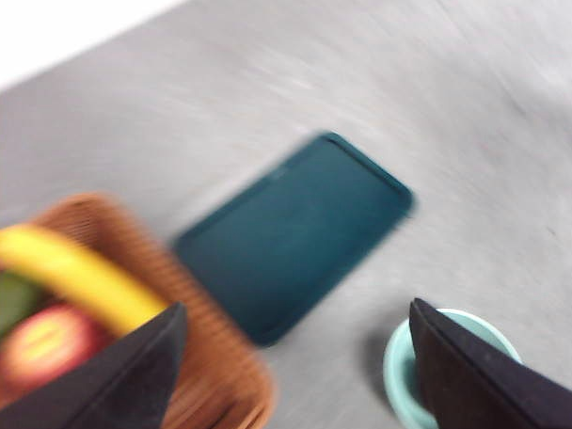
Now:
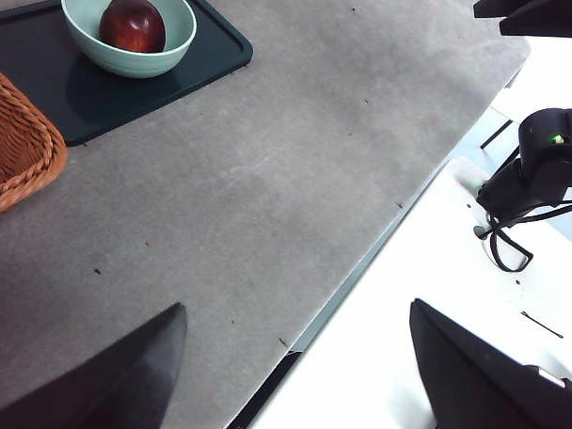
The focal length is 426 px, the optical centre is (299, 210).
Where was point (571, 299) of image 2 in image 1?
out of view
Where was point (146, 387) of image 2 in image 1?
on the gripper
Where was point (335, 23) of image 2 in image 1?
[501, 135]
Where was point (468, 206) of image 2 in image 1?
out of view
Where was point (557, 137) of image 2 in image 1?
out of view
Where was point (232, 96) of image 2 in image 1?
[400, 257]
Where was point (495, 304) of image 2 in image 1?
out of view
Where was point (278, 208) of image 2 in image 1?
hidden
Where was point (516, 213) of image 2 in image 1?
out of view
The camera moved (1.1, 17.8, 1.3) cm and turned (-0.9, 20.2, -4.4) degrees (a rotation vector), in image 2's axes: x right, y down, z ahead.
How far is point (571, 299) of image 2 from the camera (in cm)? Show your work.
Match in image 1: out of view, so can't triangulate
Estimated depth ≈ 52.1 cm
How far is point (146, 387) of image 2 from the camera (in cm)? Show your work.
Match in image 1: it moves with the camera, so can't triangulate
Estimated depth ≈ 9.6 cm
